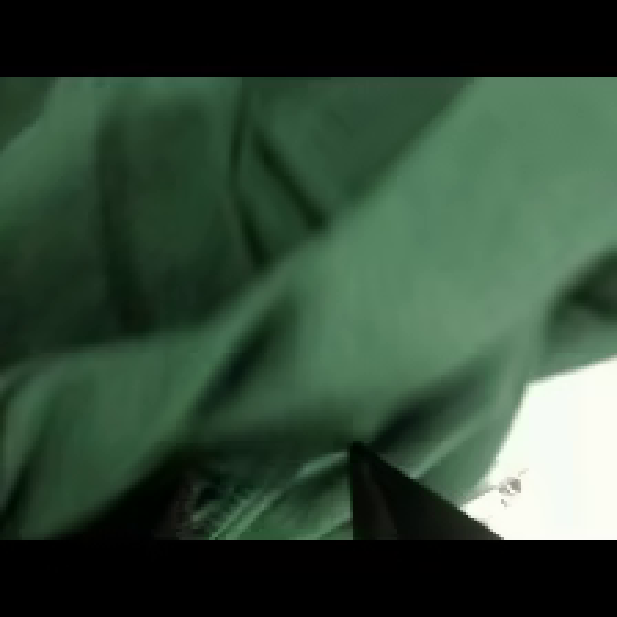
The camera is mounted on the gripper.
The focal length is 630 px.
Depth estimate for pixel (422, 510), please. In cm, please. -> 14.7 cm
